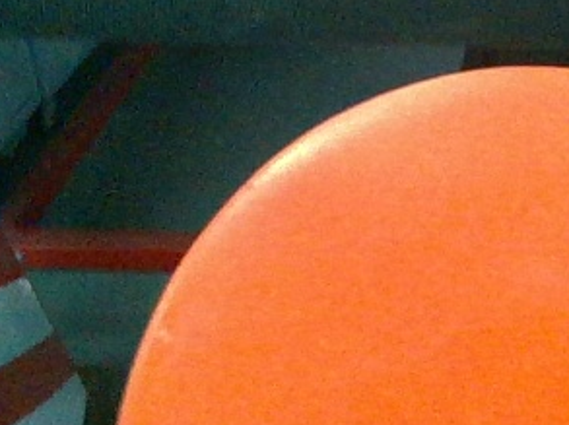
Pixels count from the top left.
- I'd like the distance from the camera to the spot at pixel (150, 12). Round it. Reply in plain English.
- Looks like 23 centimeters.
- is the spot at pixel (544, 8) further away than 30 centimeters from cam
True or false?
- False
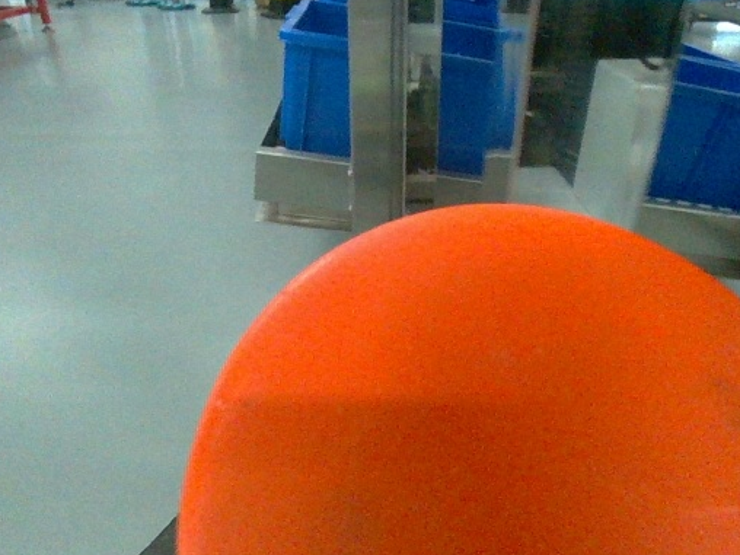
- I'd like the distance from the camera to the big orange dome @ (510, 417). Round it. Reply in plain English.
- Looks like 6 centimeters.
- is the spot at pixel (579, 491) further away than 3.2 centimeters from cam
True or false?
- True
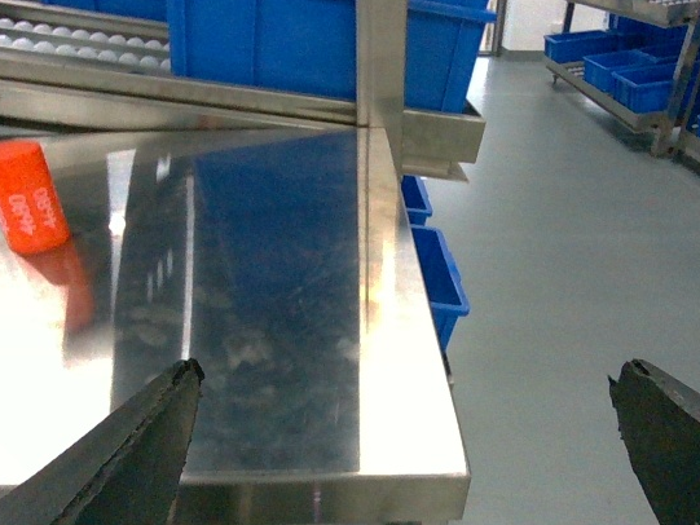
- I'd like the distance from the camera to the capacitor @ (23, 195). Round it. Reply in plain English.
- Looks like 41 centimeters.
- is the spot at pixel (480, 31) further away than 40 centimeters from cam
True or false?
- True
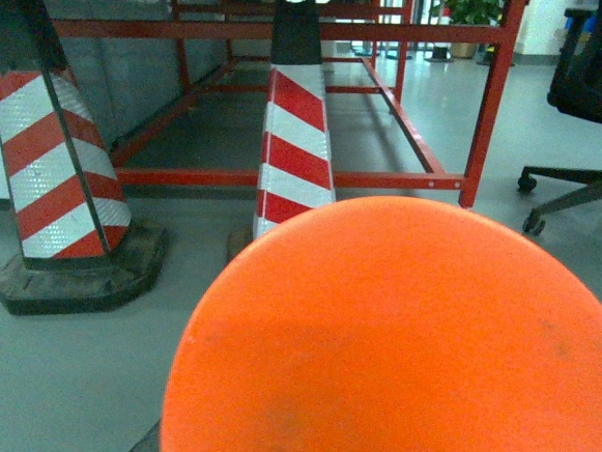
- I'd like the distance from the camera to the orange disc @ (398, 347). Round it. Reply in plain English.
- Looks like 7 centimeters.
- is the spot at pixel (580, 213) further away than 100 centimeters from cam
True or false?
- True
